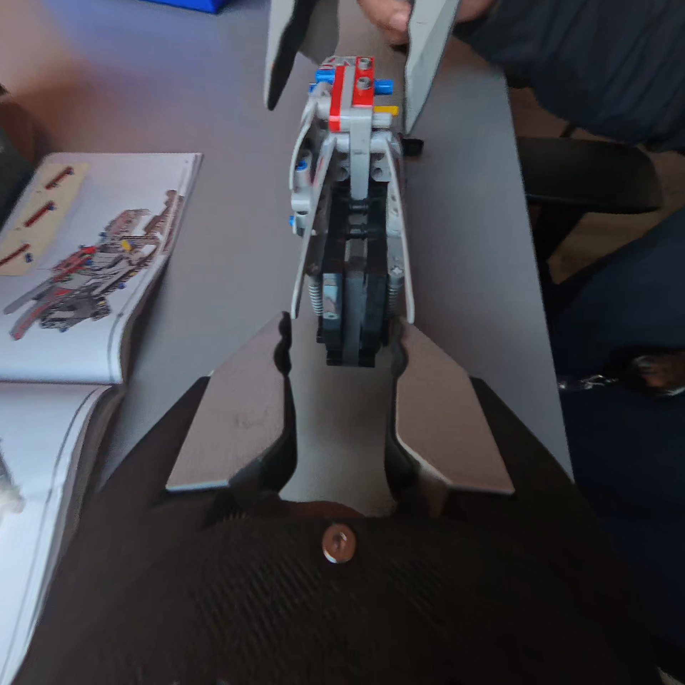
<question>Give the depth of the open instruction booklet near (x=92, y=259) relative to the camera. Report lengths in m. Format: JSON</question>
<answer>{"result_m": 0.194}</answer>
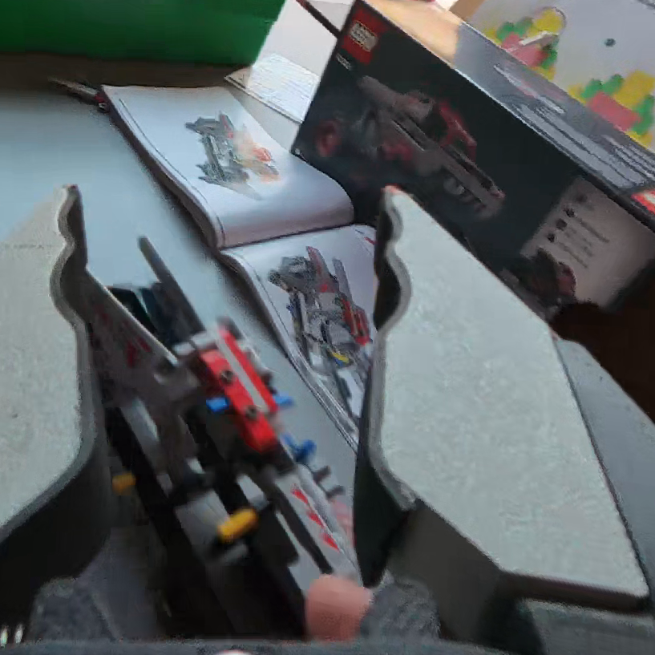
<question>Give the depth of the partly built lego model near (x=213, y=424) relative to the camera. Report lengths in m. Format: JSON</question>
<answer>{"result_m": 0.237}</answer>
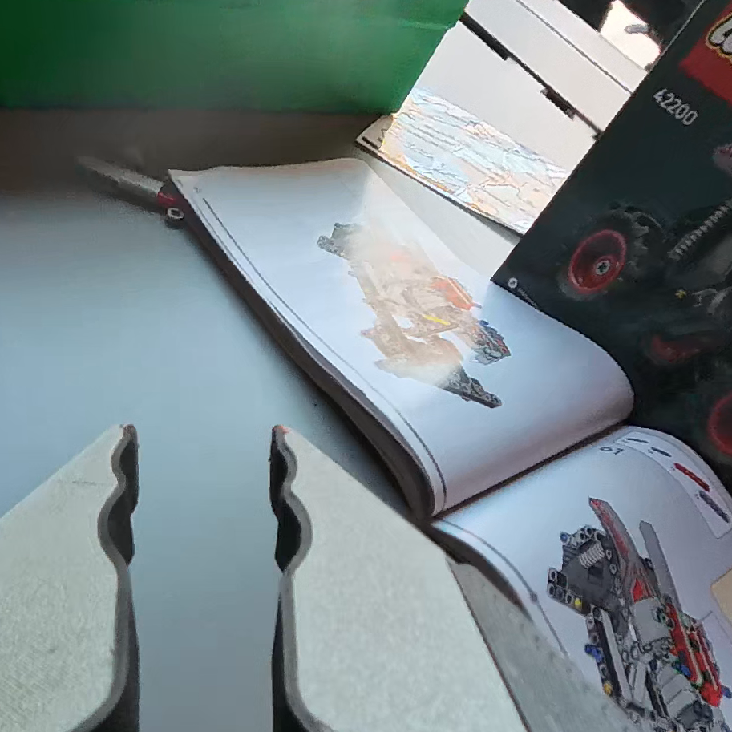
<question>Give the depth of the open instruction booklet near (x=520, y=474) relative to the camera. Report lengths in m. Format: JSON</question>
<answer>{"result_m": 0.271}</answer>
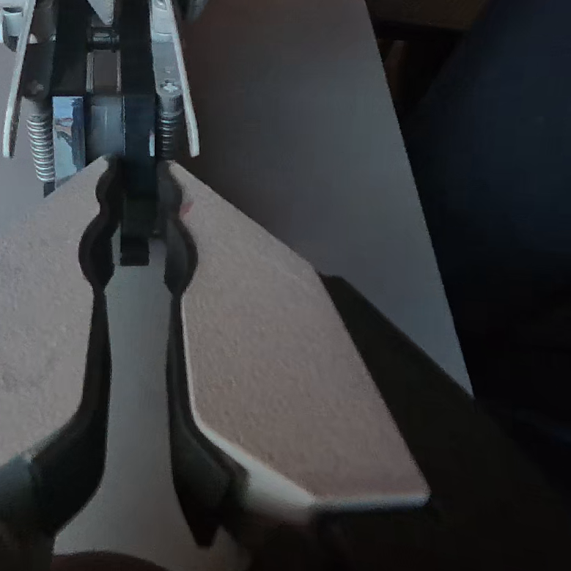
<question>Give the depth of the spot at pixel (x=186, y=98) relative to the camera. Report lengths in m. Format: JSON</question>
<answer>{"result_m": 0.126}</answer>
